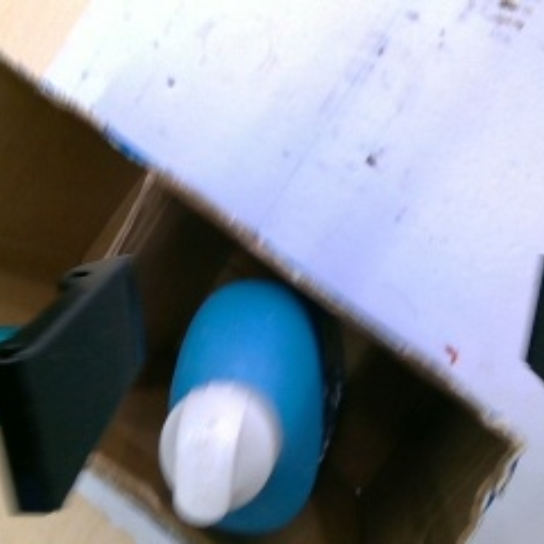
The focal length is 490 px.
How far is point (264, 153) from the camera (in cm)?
33.6
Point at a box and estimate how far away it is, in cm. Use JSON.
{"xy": [7, 198], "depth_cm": 25.2}
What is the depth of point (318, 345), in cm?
17.6
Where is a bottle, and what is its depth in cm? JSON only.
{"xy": [241, 436], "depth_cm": 12.9}
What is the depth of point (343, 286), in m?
0.32
